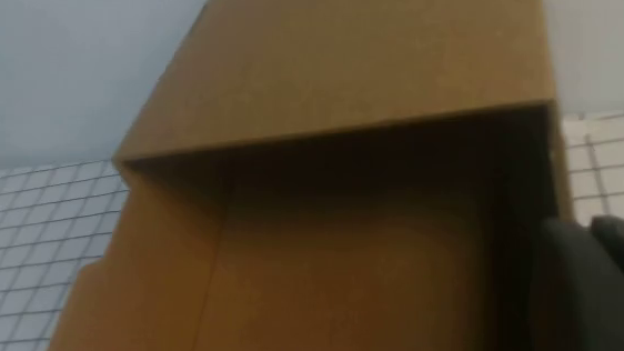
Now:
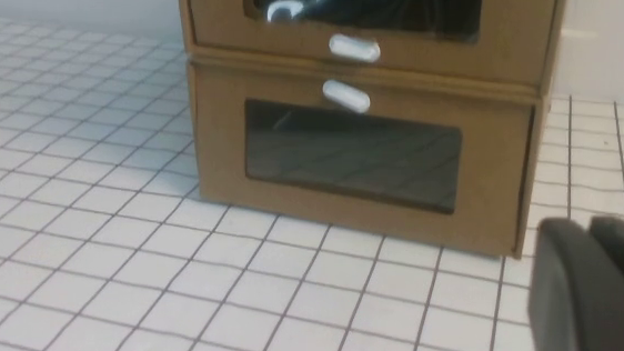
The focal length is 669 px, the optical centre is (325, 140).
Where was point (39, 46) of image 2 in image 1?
[45, 205]
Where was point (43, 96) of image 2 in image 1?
[71, 280]
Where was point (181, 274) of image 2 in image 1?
out of view
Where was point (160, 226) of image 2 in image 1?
out of view
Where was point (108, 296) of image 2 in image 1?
out of view
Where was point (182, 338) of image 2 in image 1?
out of view
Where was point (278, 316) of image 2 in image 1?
out of view
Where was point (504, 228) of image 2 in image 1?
out of view
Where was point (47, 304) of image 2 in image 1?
out of view
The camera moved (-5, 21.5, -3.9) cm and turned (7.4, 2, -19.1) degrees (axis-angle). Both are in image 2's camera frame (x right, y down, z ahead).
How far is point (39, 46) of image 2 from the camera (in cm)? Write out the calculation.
Same point in image 1: (45, 205)
Lens distortion: small
Corrected for the turn = (45, 205) rotated by (-7.4, -2, 19.1) degrees = (-7, 191)
Shift in y = 191 - 46 = 145 px
Pixels from centre = 191 - 140 = 51 px
Depth = (focal length · move down - pixels from centre · move ahead) / shift = (669 · 21.5 - 51 · (-3.9)) / 145 = (14383.5 - (-198.9)) / 145 = 14582.4 / 145 = 100.6 cm
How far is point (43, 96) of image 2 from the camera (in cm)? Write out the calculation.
Same point in image 1: (71, 280)
Lens distortion: small
Corrected for the turn = (71, 280) rotated by (-7.4, -2, 19.1) degrees = (-11, 274)
Shift in y = 274 - 96 = 178 px
Pixels from centre = 274 - 140 = 134 px
Depth = (focal length · move down - pixels from centre · move ahead) / shift = (669 · 21.5 - 134 · (-3.9)) / 178 = (14383.5 - (-522.6)) / 178 = 14906.1 / 178 = 83.7 cm
